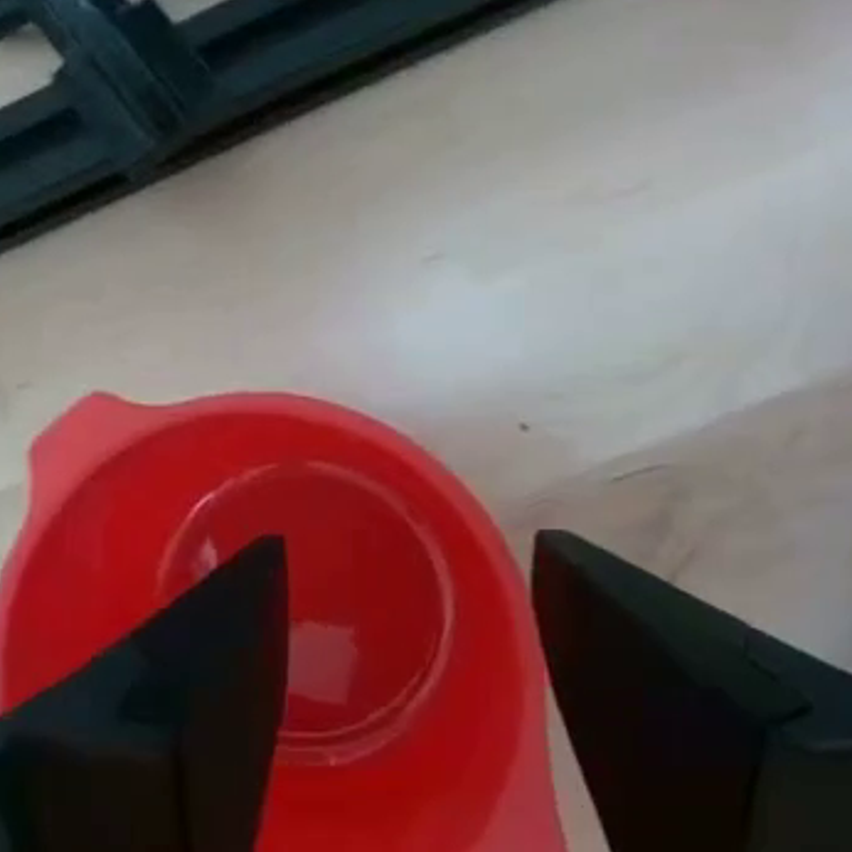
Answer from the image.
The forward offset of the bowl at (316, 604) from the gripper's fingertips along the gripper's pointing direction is 4.5 centimeters.
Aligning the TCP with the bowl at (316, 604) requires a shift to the left.
